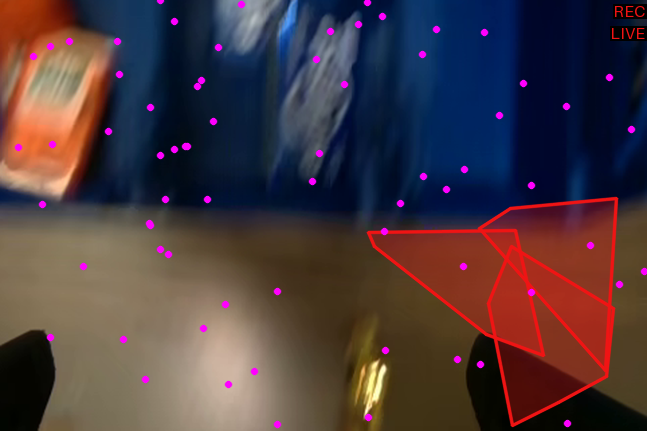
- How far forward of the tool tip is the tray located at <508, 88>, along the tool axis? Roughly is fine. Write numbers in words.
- Seventeen centimetres.
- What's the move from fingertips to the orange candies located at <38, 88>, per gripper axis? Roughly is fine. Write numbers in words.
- Left by ten centimetres, up by three centimetres and forward by twelve centimetres.
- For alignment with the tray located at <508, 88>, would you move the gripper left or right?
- Right.
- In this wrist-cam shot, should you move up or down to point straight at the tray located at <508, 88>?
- Up.
